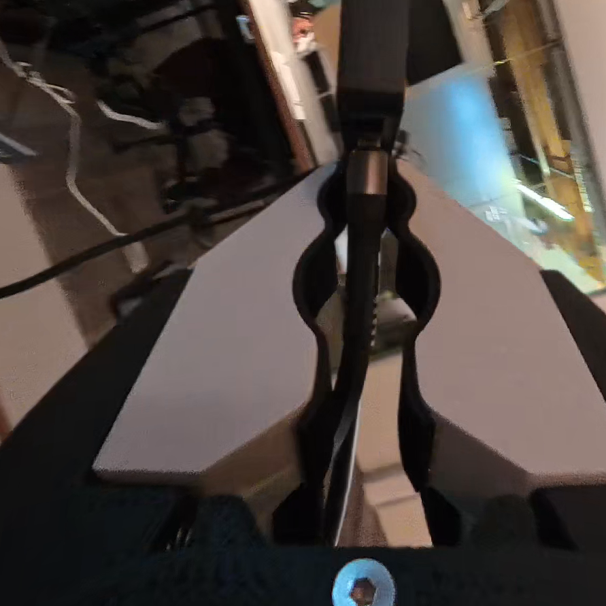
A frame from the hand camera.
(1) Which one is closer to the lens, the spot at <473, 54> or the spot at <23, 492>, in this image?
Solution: spot at <23, 492>
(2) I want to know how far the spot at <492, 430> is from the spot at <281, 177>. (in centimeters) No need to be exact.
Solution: 177
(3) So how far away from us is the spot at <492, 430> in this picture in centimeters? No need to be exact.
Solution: 7
